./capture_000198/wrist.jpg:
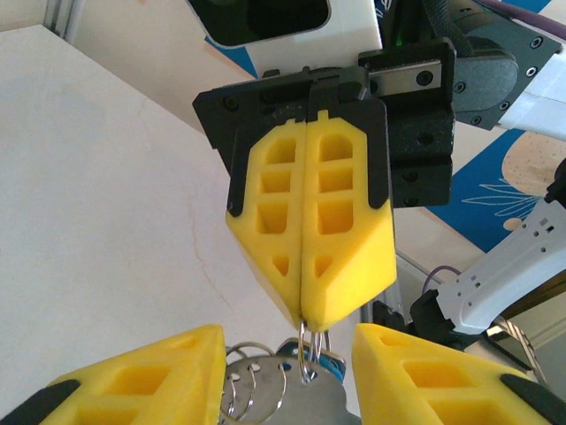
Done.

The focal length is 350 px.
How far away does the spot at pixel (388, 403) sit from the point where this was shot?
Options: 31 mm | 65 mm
65 mm
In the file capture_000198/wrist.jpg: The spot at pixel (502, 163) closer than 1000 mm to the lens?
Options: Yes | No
Yes
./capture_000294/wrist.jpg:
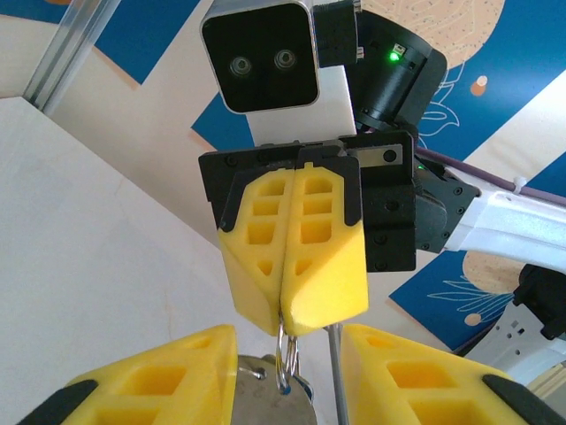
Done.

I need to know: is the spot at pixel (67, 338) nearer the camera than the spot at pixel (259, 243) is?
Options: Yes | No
No
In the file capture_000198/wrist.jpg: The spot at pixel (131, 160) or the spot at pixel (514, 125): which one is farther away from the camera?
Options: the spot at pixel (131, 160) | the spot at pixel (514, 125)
the spot at pixel (131, 160)
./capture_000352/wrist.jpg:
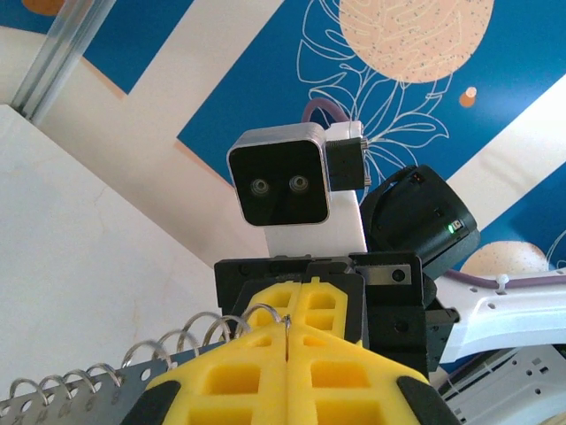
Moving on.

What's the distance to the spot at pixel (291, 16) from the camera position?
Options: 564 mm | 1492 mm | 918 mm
564 mm
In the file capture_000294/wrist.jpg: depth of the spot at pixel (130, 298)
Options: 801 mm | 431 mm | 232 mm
431 mm
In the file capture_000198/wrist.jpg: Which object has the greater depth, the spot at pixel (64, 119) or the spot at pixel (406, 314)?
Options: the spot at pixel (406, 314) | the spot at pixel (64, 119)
the spot at pixel (406, 314)
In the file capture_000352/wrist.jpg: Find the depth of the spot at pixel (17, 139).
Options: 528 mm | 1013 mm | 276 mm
528 mm
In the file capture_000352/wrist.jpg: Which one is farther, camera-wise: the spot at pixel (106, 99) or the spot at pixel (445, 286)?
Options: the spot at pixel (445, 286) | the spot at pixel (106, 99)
the spot at pixel (106, 99)
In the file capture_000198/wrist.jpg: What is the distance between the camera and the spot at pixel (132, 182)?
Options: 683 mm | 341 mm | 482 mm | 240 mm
482 mm
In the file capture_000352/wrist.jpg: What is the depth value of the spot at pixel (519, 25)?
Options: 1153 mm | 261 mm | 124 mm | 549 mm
549 mm
